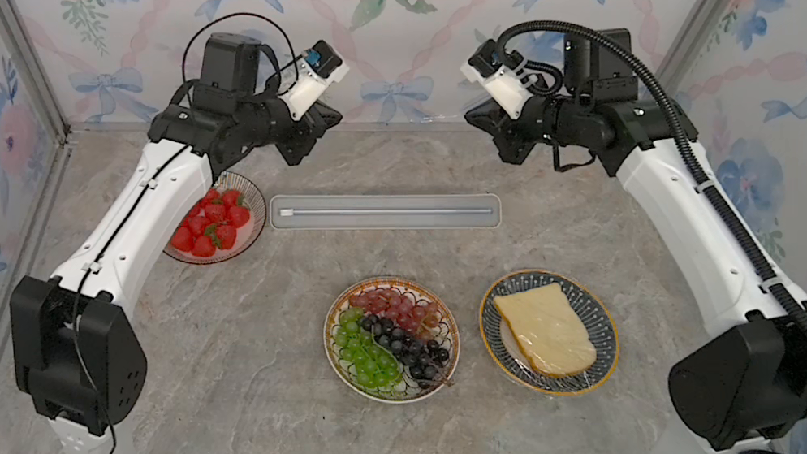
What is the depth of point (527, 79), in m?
0.699
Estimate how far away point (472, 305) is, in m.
0.985
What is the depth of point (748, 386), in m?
0.463
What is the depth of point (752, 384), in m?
0.462
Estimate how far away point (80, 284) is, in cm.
49.1
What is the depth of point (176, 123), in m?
0.614
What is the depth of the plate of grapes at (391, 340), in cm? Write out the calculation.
Opposite edges: (391, 277), (391, 404)
Physical span ≈ 19.7 cm
Span in the image = 404 - 277 = 127 px
Focal length ≈ 610 px
Distance from the camera = focal length · physical span / span in the image = 610 · 19.7 / 127 = 94.6 cm
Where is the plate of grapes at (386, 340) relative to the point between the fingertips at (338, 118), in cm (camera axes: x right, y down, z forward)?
7.4, 32.0, 7.4
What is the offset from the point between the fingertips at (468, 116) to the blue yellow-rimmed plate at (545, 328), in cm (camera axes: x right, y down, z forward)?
14.1, 31.0, 9.2
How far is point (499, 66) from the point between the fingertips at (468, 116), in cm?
13.7
